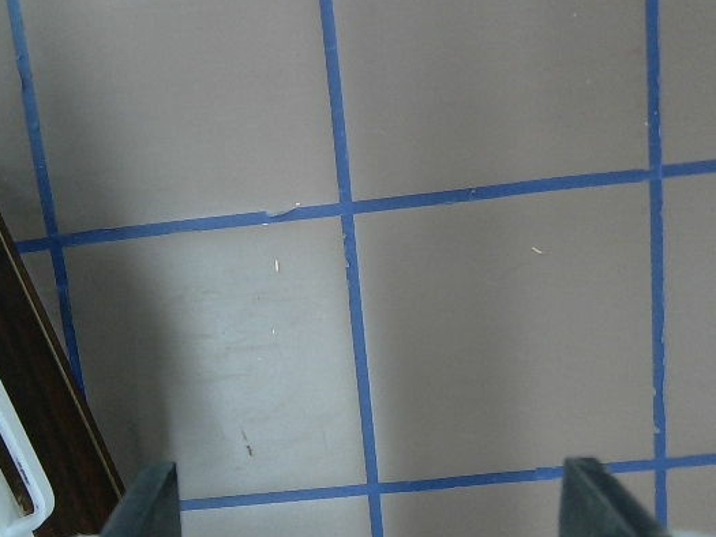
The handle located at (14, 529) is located 30.5 cm from the end effector's fingertips.
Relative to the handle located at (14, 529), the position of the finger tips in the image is higher.
